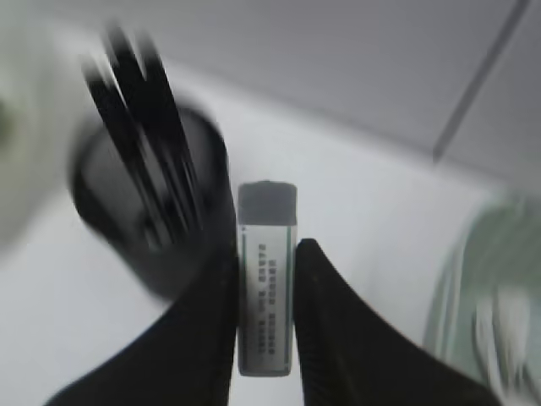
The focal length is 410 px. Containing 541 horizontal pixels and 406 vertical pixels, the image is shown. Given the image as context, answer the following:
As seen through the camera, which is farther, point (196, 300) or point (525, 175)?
point (525, 175)

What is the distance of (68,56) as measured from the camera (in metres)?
0.34

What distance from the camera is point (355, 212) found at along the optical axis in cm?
28.7

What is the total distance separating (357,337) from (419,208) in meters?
0.24

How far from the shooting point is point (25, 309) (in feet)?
0.82

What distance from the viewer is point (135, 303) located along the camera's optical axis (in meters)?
0.26

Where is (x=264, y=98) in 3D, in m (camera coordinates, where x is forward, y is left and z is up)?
(0.337, 0.007, 0.072)

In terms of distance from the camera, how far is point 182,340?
72 millimetres

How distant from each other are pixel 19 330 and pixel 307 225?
0.603 feet

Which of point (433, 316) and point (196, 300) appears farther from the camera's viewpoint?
point (433, 316)

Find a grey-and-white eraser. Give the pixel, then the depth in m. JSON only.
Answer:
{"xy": [267, 278], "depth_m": 0.106}

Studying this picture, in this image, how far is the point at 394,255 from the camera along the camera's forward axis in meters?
0.28

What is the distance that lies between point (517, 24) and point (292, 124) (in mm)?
158

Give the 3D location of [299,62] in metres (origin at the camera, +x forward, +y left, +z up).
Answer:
(0.323, -0.021, 0.097)

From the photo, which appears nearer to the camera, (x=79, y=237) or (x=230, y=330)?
(x=230, y=330)

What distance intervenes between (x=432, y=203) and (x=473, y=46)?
0.11m

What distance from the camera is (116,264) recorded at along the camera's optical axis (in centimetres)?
26.2

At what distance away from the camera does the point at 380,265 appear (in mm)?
272
